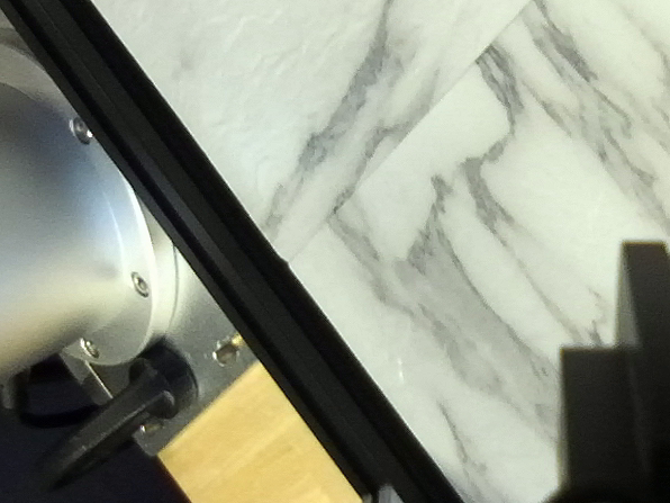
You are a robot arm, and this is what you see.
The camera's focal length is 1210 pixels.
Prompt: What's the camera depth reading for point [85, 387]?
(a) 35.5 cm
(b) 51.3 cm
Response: b

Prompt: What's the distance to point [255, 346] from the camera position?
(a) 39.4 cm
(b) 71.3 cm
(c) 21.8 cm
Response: a

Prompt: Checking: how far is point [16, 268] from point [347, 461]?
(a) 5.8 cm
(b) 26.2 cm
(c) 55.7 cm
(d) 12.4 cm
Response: d

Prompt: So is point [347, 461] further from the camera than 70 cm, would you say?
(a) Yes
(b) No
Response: b

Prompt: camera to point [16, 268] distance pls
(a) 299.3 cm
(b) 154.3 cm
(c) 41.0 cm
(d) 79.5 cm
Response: c

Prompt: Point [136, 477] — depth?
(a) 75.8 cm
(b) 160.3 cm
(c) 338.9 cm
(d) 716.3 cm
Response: a

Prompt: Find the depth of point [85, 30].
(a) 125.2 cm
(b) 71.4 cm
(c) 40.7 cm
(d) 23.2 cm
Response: c

